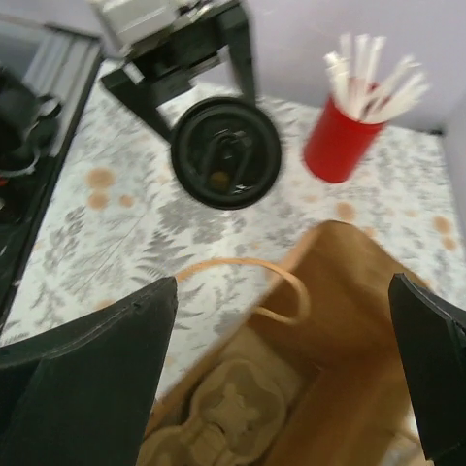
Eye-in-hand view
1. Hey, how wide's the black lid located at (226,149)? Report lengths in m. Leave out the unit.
0.083
